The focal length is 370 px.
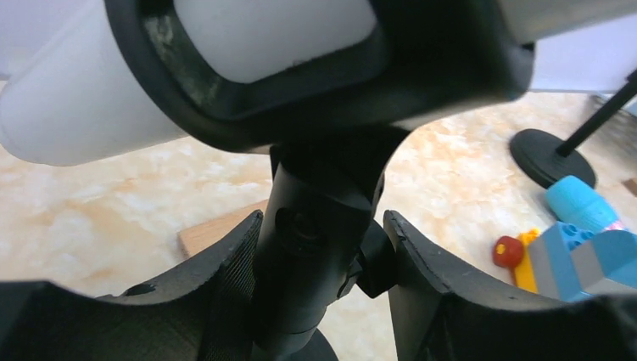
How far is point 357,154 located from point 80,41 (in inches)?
2.34

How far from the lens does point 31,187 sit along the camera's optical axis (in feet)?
0.851

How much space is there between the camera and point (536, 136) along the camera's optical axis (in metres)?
0.473

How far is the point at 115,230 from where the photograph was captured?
0.836 ft

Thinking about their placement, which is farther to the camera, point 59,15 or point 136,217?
point 59,15

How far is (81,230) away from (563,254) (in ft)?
1.138

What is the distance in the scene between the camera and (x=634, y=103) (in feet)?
1.570

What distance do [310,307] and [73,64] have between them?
0.253 ft

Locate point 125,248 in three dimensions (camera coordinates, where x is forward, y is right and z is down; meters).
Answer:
(0.248, -0.130, 0.045)

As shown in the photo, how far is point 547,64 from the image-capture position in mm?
632

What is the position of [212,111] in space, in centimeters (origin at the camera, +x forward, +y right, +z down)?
(6.6, -1.9, -1.2)

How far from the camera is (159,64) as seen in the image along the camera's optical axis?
6.3 cm

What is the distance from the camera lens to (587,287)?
0.242 m

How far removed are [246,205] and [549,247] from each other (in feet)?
0.805

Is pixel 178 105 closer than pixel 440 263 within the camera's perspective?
Yes

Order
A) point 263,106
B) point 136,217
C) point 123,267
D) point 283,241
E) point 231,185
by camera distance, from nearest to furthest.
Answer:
point 263,106, point 283,241, point 123,267, point 136,217, point 231,185

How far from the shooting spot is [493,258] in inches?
13.05

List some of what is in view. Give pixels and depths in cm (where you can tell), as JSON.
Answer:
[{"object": "black holder", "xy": [319, 179], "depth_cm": 7.7}, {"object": "white microphone", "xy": [70, 104]}]
